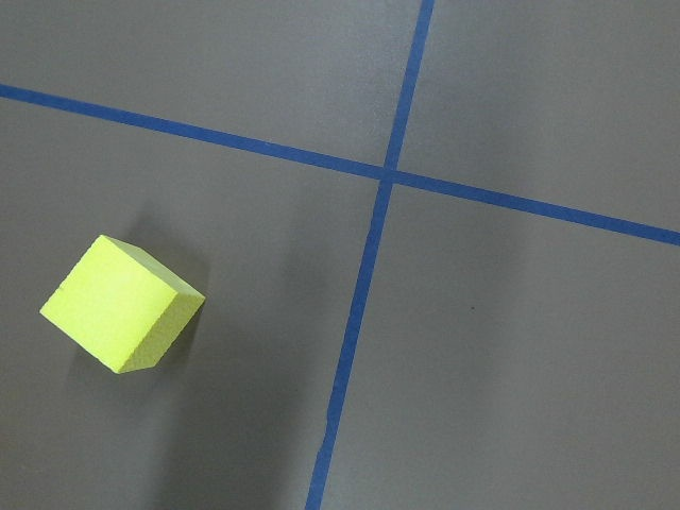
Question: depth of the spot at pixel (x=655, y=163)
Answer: 14.6 inches

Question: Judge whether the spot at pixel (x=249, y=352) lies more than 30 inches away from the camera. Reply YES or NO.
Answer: NO

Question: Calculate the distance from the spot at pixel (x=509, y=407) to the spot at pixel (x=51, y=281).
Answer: 13.6 inches

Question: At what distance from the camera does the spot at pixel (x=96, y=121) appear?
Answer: 14.9 inches

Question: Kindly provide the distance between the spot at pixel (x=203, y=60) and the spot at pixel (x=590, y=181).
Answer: 12.3 inches

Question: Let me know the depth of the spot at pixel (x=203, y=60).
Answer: 15.1 inches

